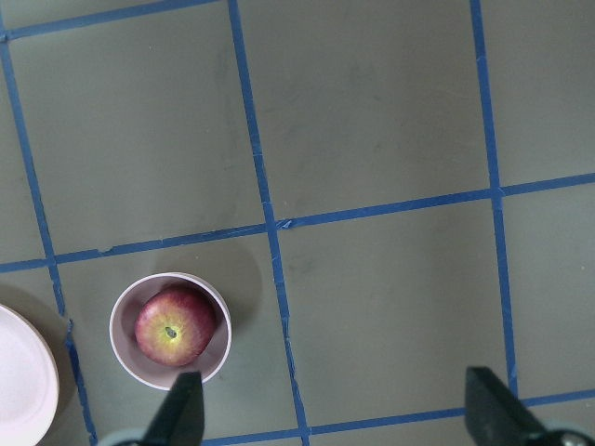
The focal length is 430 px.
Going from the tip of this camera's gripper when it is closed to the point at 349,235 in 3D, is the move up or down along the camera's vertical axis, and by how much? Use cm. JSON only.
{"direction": "up", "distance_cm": 4.6}

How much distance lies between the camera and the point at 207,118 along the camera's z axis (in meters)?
0.44

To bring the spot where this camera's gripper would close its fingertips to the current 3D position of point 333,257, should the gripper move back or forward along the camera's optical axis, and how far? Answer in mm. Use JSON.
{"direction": "forward", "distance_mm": 295}

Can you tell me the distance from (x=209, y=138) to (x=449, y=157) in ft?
0.80

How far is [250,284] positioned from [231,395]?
0.429 ft

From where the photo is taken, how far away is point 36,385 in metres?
0.48

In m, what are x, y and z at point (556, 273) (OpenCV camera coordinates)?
(0.270, 0.052, 0.451)

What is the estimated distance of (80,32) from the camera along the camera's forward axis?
430 mm

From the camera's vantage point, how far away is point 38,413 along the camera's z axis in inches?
18.80

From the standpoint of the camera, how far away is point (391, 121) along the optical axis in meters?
0.43

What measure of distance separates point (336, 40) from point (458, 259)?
0.26 meters

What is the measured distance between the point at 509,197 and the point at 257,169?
26.0cm

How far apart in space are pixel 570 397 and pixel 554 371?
0.04m

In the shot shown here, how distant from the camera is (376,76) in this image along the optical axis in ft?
1.40

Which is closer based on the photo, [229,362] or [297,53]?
[297,53]

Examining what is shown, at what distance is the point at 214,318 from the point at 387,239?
0.644 ft

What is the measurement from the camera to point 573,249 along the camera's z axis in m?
0.45

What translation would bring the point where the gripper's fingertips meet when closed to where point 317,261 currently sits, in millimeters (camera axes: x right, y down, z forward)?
(8, -19, 296)

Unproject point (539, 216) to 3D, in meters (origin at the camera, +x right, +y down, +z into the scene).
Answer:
(0.248, -0.008, 0.443)

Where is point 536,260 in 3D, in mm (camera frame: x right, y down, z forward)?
(248, 38, 449)

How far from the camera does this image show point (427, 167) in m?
0.44

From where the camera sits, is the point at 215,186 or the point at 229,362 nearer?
the point at 215,186

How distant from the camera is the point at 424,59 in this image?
0.42 meters

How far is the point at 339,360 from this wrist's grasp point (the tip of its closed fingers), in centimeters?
32.7
